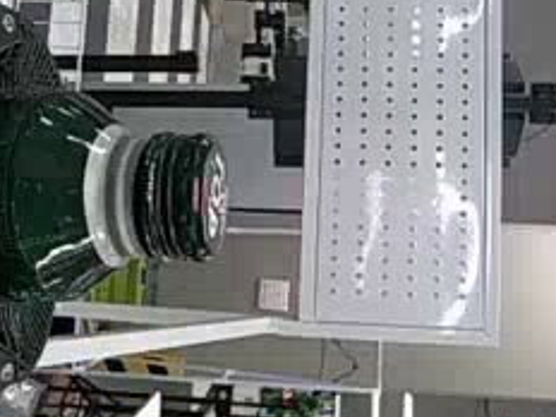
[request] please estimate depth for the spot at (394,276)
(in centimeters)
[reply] The spot at (394,276) sits 51.6 cm from the camera.
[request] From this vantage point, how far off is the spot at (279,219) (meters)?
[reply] From where the picture was taken, the spot at (279,219) is about 2.215 m away.
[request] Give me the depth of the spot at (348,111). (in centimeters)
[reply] The spot at (348,111) sits 52.8 cm from the camera.
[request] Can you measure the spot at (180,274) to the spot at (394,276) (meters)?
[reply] Between the spot at (180,274) and the spot at (394,276), the distance is 1.761 m.
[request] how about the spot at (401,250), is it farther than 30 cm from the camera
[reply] yes
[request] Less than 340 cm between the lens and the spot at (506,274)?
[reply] yes
